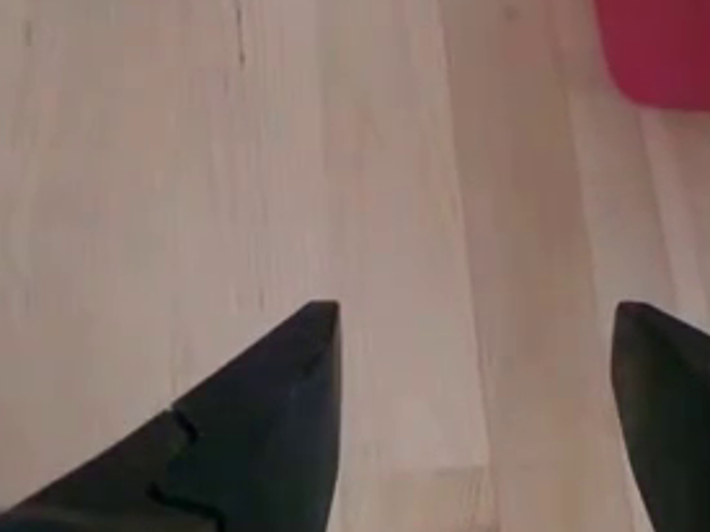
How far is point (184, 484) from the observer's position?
0.210 feet

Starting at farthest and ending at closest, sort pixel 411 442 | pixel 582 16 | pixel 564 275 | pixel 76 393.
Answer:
pixel 582 16 > pixel 564 275 > pixel 411 442 > pixel 76 393

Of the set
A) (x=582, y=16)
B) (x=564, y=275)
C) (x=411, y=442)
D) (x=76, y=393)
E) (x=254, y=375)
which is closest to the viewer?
(x=254, y=375)

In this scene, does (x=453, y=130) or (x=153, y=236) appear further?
(x=453, y=130)

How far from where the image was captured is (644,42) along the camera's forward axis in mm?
295

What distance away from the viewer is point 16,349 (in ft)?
0.753

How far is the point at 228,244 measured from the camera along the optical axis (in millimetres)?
254

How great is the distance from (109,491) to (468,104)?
0.250 meters

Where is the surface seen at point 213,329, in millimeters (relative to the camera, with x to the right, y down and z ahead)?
(-40, 18, 246)

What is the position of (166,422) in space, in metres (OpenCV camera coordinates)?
(-0.016, 0.013, 0.075)

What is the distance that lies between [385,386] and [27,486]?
0.100 meters

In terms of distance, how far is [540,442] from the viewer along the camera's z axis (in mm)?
263

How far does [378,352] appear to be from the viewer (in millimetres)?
257

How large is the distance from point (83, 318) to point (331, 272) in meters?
0.072

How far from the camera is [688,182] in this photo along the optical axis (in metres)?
0.313

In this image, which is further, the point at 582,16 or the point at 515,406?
the point at 582,16

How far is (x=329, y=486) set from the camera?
9.8 cm

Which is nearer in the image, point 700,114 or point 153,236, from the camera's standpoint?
point 153,236

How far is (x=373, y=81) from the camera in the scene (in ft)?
0.939

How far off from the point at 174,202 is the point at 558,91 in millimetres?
149

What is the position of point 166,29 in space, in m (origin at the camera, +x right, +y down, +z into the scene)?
(-0.061, -0.076, 0.270)

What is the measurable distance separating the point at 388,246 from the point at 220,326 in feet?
0.194

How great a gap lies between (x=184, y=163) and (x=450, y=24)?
0.114 metres
